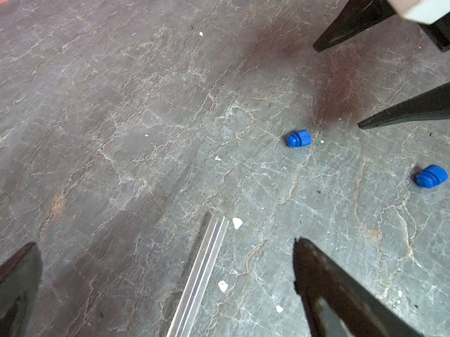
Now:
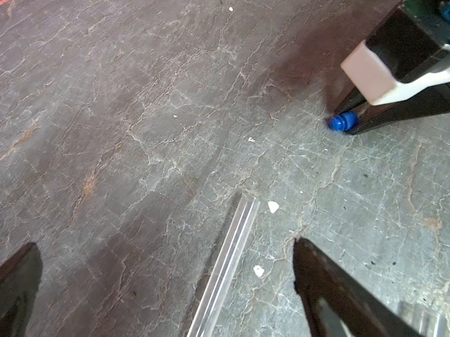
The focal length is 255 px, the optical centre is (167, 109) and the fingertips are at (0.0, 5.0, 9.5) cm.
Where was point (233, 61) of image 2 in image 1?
[203, 83]
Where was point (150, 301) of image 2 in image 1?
[117, 323]
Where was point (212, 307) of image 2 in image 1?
[184, 324]
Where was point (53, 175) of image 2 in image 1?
[20, 196]
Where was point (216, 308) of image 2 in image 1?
[188, 324]
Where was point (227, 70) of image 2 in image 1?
[197, 92]
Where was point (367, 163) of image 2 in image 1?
[320, 180]
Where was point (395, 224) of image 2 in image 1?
[343, 237]
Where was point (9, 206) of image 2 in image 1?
out of view
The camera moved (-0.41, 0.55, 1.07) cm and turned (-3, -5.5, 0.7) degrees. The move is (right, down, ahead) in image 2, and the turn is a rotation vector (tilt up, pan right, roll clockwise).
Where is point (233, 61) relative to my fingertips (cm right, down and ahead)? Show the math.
Match in image 1: (203, 83)
Lens distortion: small
Corrected for the turn = (203, 83) rotated by (3, 5.5, -0.7) degrees = (228, 68)
Parallax in y = 68 - 61 = 7 px, too small to triangulate
Depth ≈ 30.1 cm
Right of the camera ≈ 7.8 cm
Down from the camera ≈ -5.3 cm
From the fingertips = (right, down, depth) - fingertips = (7.8, -5.3, 30.1) - (0.0, 5.0, 9.5) = (7.8, -10.3, 20.6) cm
Between the fingers? no
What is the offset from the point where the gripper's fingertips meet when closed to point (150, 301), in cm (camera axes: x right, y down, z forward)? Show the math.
Match in image 1: (117, 323)
Lens distortion: small
Corrected for the turn = (117, 323) rotated by (3, 5.5, -0.7) degrees = (146, 299)
Parallax in x = 146 - 150 = -4 px, too small to triangulate
Depth ≈ 19.5 cm
Right of the camera ≈ -1.3 cm
Down from the camera ≈ 13.8 cm
From the fingertips = (right, down, depth) - fingertips = (-1.3, 13.8, 19.5) - (0.0, 5.0, 9.5) = (-1.3, 8.8, 10.0) cm
Between the fingers? no
